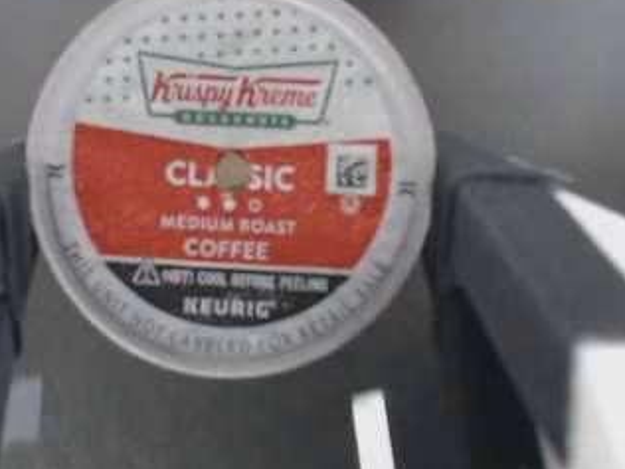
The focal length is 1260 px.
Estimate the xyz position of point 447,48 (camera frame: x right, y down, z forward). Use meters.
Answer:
(0.048, -0.066, 0.446)

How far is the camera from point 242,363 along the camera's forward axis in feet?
0.385

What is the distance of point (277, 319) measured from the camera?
0.117m

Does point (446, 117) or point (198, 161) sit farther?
point (446, 117)

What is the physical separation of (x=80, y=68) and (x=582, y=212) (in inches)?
1.87

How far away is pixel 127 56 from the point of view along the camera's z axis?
115 mm

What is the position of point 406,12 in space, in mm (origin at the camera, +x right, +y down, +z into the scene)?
(34, -81, 461)

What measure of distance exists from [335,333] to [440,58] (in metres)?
0.336

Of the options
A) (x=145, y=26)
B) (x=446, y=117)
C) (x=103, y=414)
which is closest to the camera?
(x=145, y=26)

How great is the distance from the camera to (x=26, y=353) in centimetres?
37.9

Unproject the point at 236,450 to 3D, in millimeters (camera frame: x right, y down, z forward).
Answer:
(-21, 60, 351)

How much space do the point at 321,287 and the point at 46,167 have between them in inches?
1.10

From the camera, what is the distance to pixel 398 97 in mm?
116

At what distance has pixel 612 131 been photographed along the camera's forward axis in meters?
0.413

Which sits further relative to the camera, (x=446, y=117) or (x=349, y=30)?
(x=446, y=117)

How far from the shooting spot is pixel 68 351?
1.241 ft

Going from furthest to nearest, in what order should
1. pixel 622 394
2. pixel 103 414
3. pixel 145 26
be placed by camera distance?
pixel 103 414
pixel 145 26
pixel 622 394

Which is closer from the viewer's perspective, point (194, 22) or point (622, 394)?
point (622, 394)

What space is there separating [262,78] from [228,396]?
10.02 inches

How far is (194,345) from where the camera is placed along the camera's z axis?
0.385ft

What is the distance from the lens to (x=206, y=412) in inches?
14.15

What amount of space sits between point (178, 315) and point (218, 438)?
0.793ft

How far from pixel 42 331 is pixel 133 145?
278 millimetres
